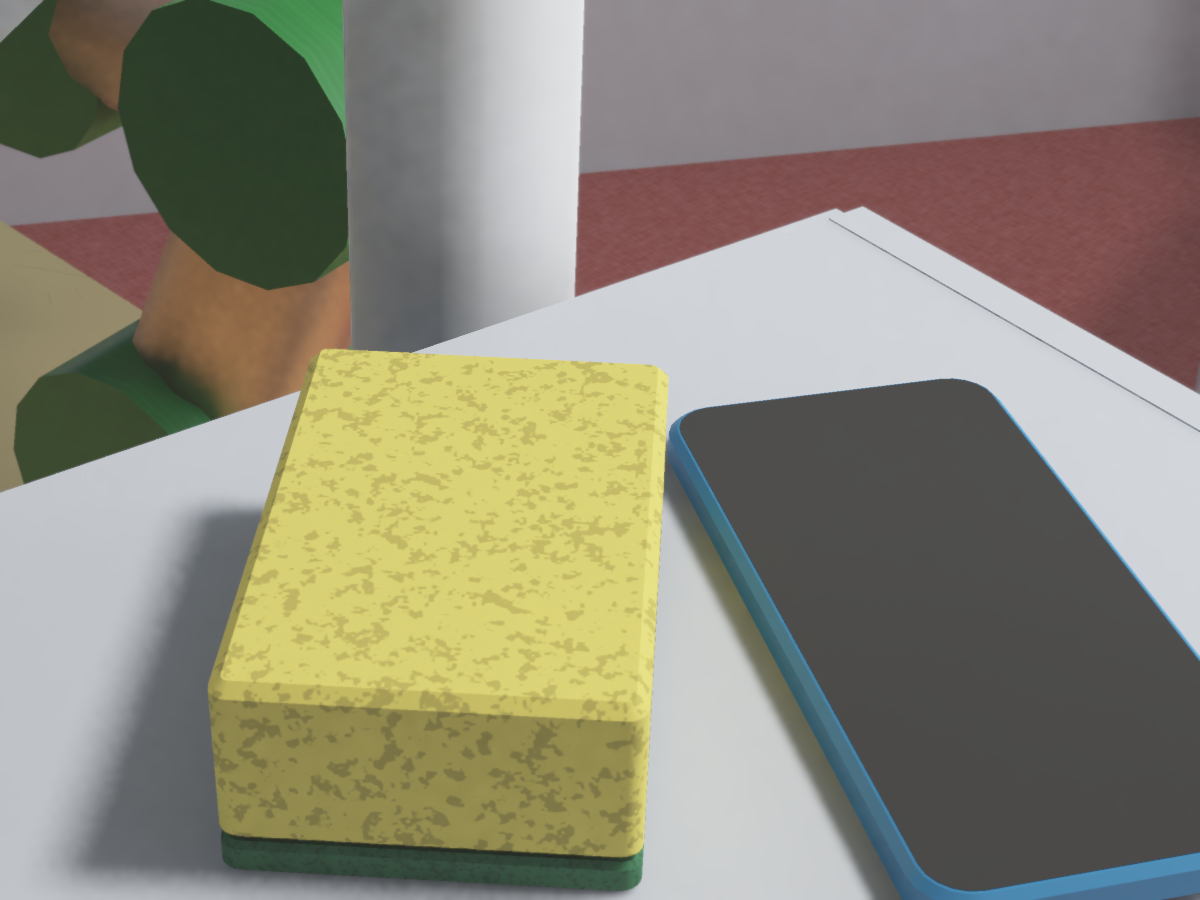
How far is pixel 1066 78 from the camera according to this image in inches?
130.61

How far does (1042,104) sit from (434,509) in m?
3.076

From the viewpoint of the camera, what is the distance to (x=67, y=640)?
1.312 feet

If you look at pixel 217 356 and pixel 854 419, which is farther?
pixel 217 356

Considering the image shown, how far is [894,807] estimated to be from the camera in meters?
0.357

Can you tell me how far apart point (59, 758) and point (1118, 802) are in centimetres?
17.0

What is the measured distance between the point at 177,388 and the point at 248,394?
0.086 feet

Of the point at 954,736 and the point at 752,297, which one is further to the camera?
the point at 752,297

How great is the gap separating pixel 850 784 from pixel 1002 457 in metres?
0.099

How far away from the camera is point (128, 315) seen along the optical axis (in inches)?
44.57

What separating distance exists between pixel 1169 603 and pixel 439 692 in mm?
152

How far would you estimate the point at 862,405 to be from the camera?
45.6 centimetres

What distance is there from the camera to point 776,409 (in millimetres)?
454

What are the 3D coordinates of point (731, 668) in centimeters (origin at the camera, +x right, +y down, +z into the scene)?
(2.3, 3.8, 39.8)

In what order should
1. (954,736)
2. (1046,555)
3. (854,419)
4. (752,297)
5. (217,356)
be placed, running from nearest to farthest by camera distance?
(954,736) < (1046,555) < (854,419) < (752,297) < (217,356)

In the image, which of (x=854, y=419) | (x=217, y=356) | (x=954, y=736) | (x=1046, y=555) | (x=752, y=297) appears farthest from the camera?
(x=217, y=356)

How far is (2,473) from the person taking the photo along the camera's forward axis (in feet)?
3.320

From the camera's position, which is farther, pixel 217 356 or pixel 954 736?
pixel 217 356

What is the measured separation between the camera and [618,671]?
13.32 inches

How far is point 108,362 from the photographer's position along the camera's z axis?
0.818 metres

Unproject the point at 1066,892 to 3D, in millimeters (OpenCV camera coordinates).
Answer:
(70, 66, 344)

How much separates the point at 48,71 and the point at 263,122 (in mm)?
227

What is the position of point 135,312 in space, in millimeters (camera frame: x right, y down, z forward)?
(-230, -68, 1135)
